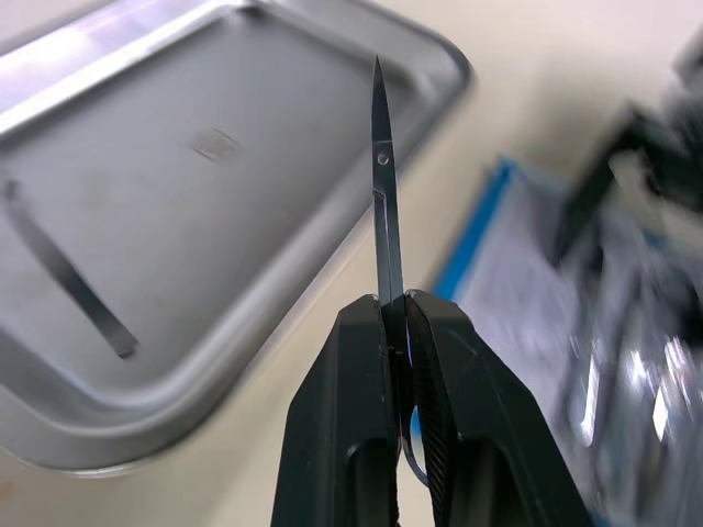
(1) Tell which is farther away: the spot at (45,295) or the spot at (416,190).
Solution: The spot at (416,190), I'd say.
(2) Depth ordering question: the spot at (22,286) in front of the spot at (342,187) relative to the camera?
Solution: yes
(3) How far does the spot at (618,293) lie from the point of view of this shot?
Solution: Roughly 217 mm.
(4) How far are the spot at (326,221) and the spot at (45,295) from each other?
Solution: Best guess: 130 mm.
(5) Any idea how far the spot at (22,286) is from the spot at (618,293)?
Solution: Around 282 mm.
